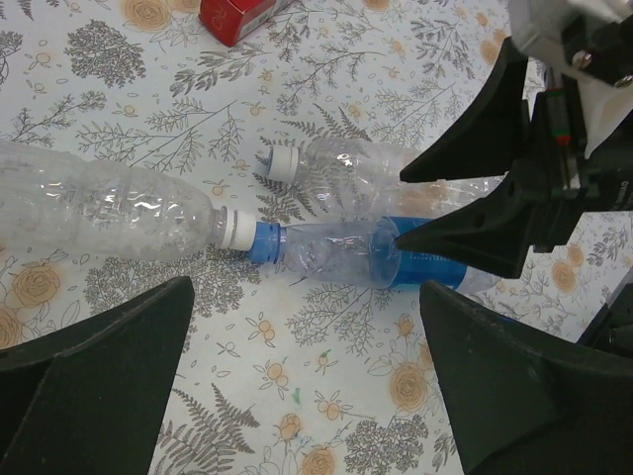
Input: Horizontal direction for moving the bottle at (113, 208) to the red box at (229, 19)? (left/right)
Output: right
Input: For the blue cap at (269, 244), the stationary target, which direction must the bottle be moved horizontally in the image?
Output: right
Input: Using the wrist camera's axes, express the position of the white cap at (284, 157) relative to the red box at (229, 19) as left/right, up/down and forward/back distances. Use centimeters. Positive means right and up and forward.
Output: [4.9, -12.5, -1.7]
